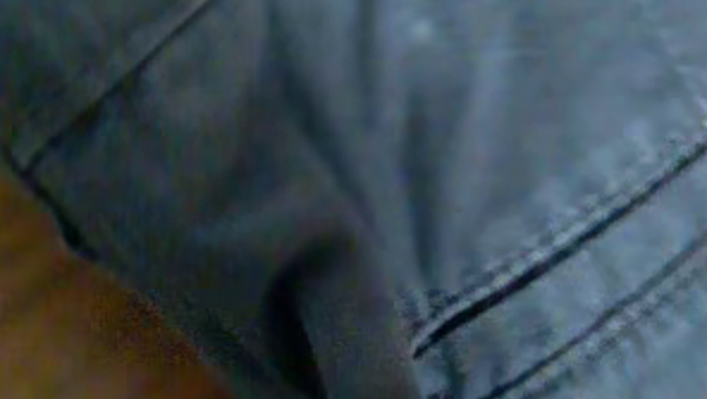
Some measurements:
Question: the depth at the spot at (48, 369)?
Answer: 10.2 centimetres, roughly.

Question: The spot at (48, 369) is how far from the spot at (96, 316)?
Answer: About 0.9 centimetres.

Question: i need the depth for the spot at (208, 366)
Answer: Roughly 11.1 centimetres from the viewpoint.

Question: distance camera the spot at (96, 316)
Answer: About 10.6 centimetres.

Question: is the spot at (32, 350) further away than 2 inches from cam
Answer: yes

